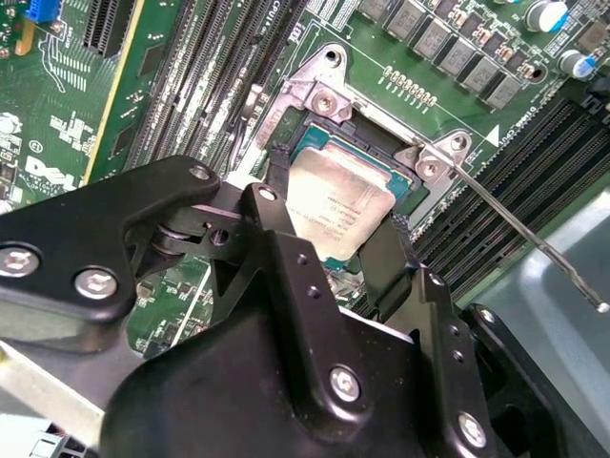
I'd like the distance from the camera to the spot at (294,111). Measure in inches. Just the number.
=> 5.3
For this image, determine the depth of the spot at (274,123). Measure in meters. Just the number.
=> 0.138
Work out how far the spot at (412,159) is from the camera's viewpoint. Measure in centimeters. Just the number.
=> 14.3
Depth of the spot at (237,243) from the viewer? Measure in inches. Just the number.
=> 4.2
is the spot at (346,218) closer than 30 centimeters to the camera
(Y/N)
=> Y.
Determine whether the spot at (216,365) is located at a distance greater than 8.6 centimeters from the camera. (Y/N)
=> N.
